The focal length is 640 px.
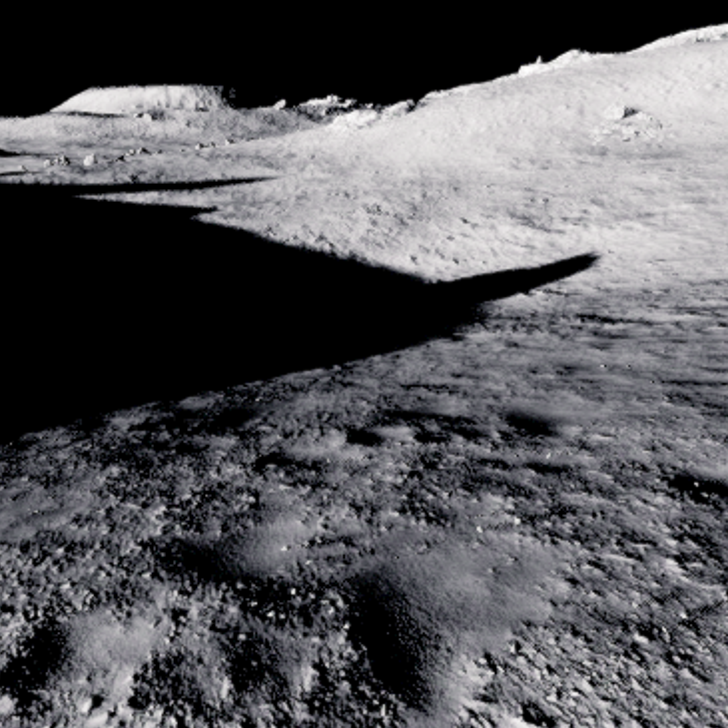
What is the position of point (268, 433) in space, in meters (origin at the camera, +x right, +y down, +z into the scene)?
(-1.14, 0.87, 7.97)

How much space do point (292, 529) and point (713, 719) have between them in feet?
10.4

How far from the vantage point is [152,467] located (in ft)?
22.9

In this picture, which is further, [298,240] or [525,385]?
[298,240]

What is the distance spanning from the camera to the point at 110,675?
349 cm

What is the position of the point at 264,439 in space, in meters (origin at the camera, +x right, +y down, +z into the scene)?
(-1.15, 0.91, 7.71)

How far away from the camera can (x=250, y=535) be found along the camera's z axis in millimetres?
4981

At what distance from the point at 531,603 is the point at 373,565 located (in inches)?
44.1

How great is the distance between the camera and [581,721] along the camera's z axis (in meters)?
2.73

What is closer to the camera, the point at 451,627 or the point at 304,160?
the point at 451,627

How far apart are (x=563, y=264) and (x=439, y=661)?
30.6 metres

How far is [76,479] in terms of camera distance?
6774 mm

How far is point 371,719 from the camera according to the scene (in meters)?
2.95

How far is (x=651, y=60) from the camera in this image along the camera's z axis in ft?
232

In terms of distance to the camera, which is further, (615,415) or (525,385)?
(525,385)

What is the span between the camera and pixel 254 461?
6879mm

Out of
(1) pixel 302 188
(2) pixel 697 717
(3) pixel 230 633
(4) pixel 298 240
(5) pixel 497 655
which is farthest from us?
(1) pixel 302 188

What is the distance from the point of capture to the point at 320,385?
11437 millimetres

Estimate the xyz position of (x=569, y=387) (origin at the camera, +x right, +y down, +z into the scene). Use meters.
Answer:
(3.03, 0.35, 9.09)

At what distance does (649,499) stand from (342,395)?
234 inches

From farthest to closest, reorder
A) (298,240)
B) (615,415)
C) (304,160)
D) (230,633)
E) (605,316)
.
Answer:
(304,160) → (298,240) → (605,316) → (615,415) → (230,633)

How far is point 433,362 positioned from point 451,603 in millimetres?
9883

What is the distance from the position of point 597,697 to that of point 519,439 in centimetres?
395
